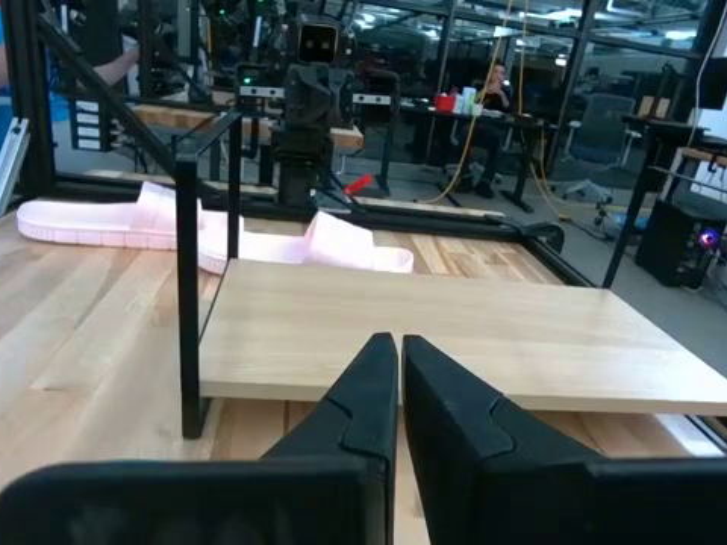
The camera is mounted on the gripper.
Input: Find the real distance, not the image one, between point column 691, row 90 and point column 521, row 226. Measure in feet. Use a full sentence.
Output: The actual distance between point column 691, row 90 and point column 521, row 226 is close to 12.3 feet.
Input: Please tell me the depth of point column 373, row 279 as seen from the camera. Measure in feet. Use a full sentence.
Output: Along the camera's viewing axis, point column 373, row 279 is 1.6 feet out.
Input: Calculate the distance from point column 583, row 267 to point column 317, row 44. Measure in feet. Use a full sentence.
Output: Taking depth into account, point column 583, row 267 and point column 317, row 44 are 10.1 feet apart.
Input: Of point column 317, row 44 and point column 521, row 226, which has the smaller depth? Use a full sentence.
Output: In the comparison between point column 317, row 44 and point column 521, row 226, the closer to the camera is point column 317, row 44.
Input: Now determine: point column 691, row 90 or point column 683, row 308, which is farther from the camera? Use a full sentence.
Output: Of point column 691, row 90 and point column 683, row 308, the camera is farther from point column 691, row 90.
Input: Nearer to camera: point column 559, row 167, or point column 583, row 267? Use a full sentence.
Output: Of point column 559, row 167 and point column 583, row 267, the lower depth value goes to point column 583, row 267.
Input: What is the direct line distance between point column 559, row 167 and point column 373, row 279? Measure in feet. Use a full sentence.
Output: The estimated distance from point column 373, row 279 to point column 559, row 167 is 15.4 feet.
